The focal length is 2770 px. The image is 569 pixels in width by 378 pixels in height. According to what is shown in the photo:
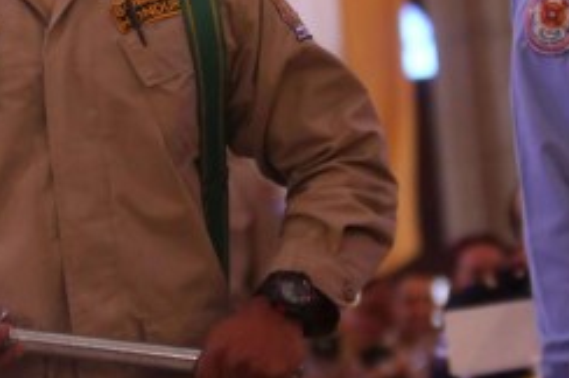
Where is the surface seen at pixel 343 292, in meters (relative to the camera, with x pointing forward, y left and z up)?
(3.48, -0.07, -0.13)

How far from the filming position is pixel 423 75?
2561cm

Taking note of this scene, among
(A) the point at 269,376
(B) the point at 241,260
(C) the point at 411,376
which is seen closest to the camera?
(A) the point at 269,376

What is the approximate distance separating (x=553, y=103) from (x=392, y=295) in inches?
335

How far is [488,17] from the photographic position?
16499mm

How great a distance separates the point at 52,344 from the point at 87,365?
10 cm

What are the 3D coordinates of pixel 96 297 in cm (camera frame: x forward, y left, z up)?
(342, 23, -13)

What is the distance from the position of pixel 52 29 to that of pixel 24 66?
60mm

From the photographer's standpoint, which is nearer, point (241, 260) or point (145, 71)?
point (145, 71)

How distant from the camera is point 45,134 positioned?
11.4ft

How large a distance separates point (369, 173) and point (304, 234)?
14 cm

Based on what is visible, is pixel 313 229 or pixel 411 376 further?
pixel 411 376

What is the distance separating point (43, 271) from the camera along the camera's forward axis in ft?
11.2

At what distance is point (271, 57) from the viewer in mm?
3602

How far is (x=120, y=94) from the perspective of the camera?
349cm

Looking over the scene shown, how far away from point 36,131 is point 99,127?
8 centimetres

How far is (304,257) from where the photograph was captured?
11.4ft

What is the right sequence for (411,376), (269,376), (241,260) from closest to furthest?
(269,376) → (241,260) → (411,376)

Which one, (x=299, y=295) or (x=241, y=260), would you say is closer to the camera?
(x=299, y=295)

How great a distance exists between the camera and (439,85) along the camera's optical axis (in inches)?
670

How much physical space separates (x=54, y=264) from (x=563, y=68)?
0.77 meters

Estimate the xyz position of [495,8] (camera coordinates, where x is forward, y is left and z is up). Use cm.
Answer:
(1645, -125, 107)

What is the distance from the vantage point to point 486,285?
7646 mm
